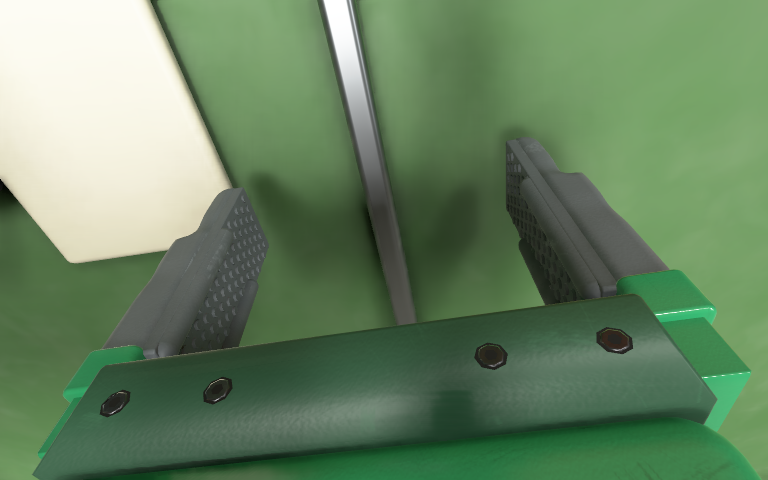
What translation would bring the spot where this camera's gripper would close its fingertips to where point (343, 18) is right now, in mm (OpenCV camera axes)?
(-11, -55, -23)

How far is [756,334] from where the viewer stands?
23.6 centimetres

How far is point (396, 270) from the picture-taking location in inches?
7.60

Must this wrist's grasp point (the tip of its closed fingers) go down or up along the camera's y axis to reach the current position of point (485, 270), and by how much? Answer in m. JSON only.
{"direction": "down", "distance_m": 0.032}

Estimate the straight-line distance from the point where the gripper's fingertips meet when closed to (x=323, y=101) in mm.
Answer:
42

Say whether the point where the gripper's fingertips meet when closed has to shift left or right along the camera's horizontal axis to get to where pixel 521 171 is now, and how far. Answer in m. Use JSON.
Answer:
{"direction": "right", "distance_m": 0.045}

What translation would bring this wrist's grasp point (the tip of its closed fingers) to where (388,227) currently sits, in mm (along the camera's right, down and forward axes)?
(4, 11, 26)

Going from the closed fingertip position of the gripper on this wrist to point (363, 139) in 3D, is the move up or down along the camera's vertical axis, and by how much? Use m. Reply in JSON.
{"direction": "up", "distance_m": 0.022}

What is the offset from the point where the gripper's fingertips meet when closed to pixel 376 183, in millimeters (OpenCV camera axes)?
(-1, -7, 13)

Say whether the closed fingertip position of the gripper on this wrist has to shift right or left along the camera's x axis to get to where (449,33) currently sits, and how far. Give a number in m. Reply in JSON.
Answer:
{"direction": "right", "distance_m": 0.025}

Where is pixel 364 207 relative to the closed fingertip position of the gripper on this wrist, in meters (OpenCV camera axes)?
(-0.006, 0.002, 0.029)

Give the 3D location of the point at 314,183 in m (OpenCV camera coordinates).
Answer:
(-0.030, -0.024, 0.174)

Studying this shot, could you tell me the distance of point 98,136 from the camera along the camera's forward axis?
152 mm

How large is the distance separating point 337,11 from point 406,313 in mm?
141

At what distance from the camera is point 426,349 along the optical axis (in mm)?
63

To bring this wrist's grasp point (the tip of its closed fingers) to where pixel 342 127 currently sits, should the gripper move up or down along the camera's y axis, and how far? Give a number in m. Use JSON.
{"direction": "up", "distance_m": 0.028}

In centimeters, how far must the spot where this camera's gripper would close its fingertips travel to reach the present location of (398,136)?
2.8

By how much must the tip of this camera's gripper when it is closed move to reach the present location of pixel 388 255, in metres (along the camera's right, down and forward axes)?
(0.004, 0.023, 0.035)
